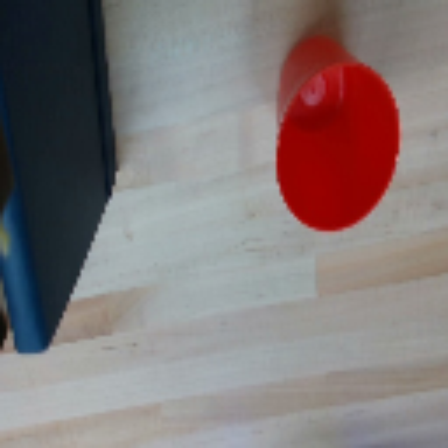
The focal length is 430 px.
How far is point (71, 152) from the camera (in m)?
0.26
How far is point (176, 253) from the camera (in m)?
0.40
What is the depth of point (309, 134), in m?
0.35
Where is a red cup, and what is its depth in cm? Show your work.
Location: (341, 145)
Edges: (278, 133), (397, 133)
Size in pixels = 397 − 278 = 119 px
Actual size ≈ 8.8 cm
Distance = focal length × actual size ÷ size in pixels = 430 × 8.8 ÷ 119 = 31.8 cm
